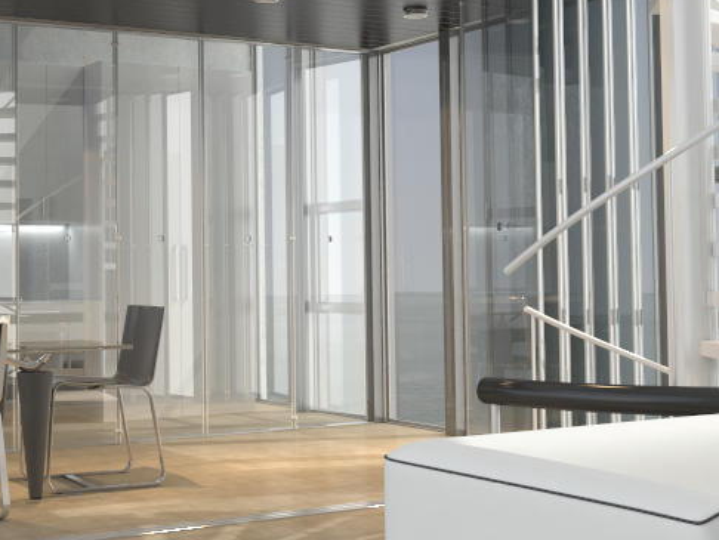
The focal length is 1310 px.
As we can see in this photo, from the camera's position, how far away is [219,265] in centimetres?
885

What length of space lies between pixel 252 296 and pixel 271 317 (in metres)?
0.21

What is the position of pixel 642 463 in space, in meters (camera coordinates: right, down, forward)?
(0.66, 0.45, 3.18)

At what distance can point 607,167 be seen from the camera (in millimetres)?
7091

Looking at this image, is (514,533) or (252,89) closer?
(514,533)

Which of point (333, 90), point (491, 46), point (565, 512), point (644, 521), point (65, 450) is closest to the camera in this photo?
point (644, 521)

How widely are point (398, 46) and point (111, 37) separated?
7.04 feet

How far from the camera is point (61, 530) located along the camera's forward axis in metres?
5.57

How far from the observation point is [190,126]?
8.73m

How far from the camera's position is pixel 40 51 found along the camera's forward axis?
26.6 feet

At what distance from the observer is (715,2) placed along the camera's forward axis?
6325 mm

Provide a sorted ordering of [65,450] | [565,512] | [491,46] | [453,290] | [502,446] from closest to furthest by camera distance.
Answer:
[565,512] < [502,446] < [491,46] < [65,450] < [453,290]

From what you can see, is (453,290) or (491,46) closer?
(491,46)

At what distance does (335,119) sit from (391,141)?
0.45 m

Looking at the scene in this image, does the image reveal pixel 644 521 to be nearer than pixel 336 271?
Yes

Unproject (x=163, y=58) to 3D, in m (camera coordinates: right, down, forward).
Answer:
(-1.30, -1.41, 8.59)

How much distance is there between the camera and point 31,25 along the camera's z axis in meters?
8.08

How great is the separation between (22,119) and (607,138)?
355cm

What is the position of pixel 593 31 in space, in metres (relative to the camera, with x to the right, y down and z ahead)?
(1.25, -1.28, 7.14)

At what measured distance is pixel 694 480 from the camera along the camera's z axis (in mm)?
3251

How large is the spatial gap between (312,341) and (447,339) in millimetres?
990

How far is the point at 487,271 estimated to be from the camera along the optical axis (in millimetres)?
7195

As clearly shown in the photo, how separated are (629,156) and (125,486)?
3189mm
